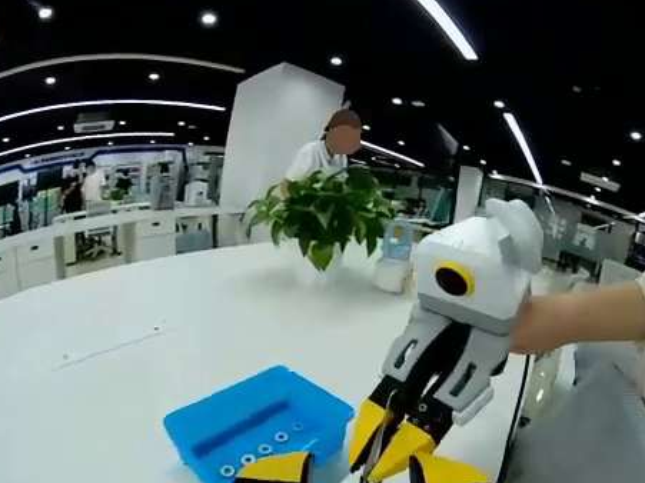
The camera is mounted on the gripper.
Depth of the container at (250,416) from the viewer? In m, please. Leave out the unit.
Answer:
0.299
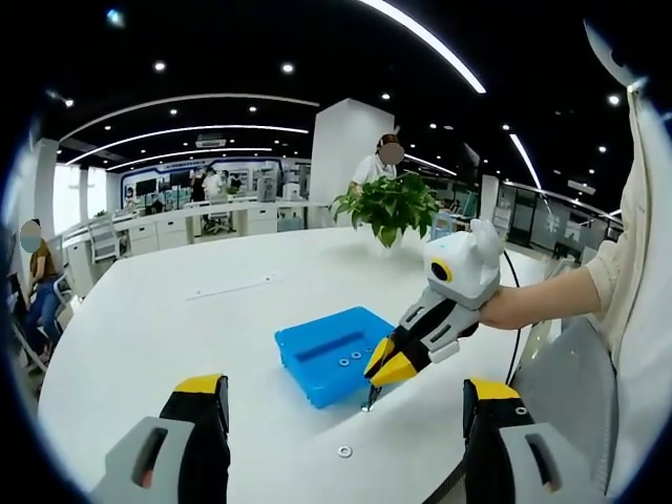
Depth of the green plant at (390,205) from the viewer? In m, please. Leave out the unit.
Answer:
0.676
